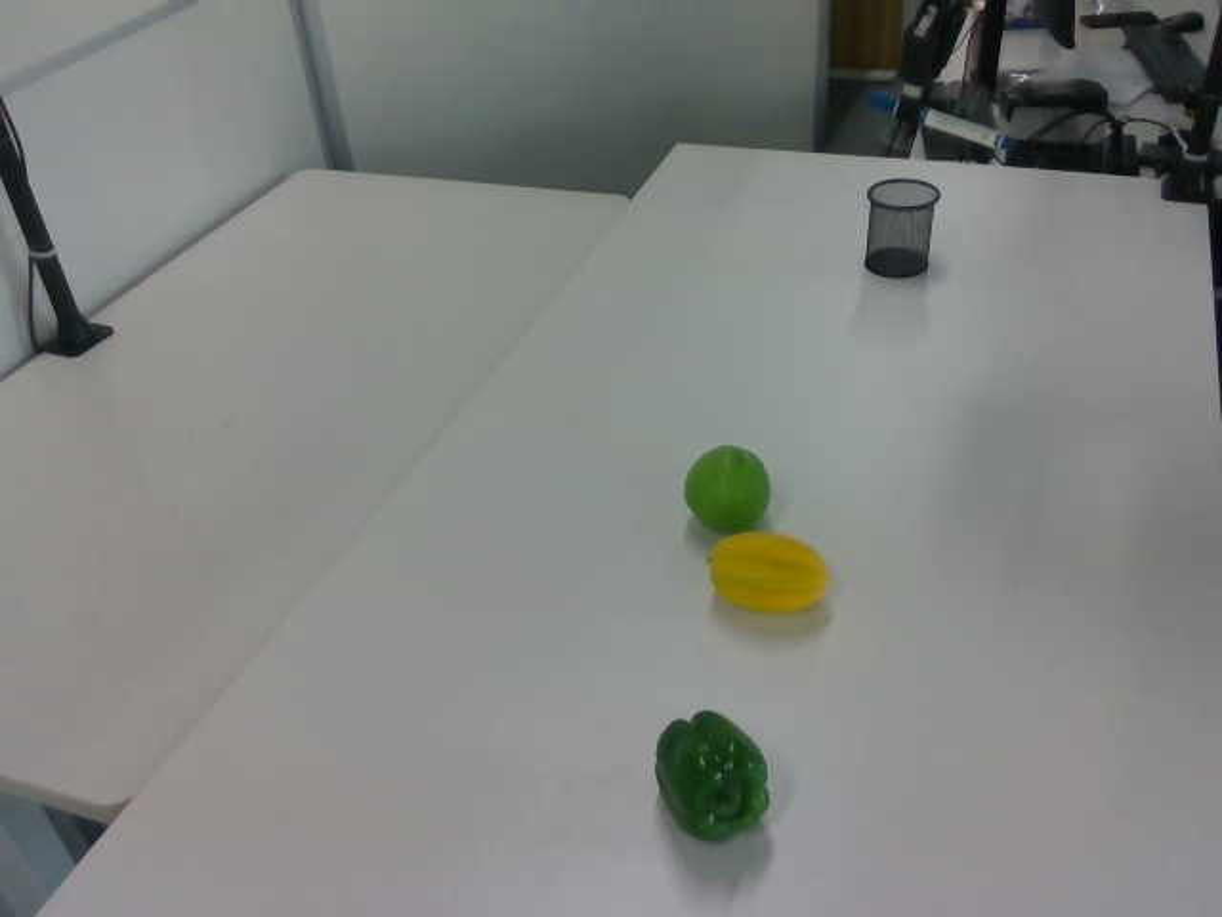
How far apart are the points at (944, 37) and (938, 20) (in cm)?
2.8
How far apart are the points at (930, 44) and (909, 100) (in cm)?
7.6
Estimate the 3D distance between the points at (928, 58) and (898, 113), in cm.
8.0
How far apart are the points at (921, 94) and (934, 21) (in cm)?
7.8
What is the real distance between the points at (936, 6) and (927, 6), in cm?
0.8
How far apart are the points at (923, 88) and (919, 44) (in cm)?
6.8
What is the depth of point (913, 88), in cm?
110.5
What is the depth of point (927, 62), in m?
1.057
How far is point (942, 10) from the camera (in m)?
1.042
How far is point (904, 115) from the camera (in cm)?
112.3
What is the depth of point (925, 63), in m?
1.060
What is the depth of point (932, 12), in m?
1.047
